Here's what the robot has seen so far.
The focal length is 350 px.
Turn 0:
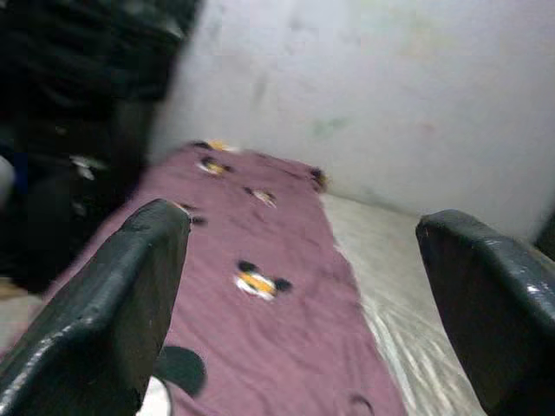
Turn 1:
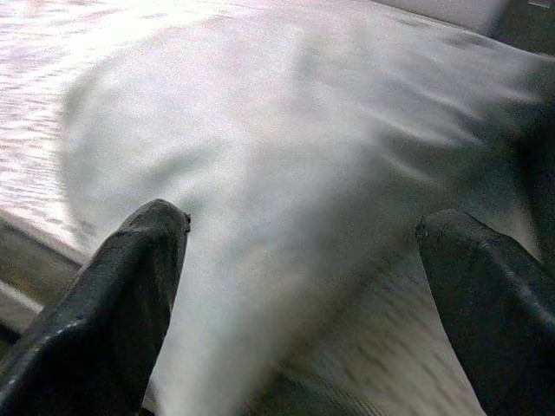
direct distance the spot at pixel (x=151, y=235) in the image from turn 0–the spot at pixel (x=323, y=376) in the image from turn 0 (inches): 22
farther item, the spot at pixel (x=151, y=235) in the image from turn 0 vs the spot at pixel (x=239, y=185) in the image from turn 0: spot at pixel (x=239, y=185) in the image from turn 0
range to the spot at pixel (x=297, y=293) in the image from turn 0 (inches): 30
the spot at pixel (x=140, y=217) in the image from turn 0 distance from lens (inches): 3
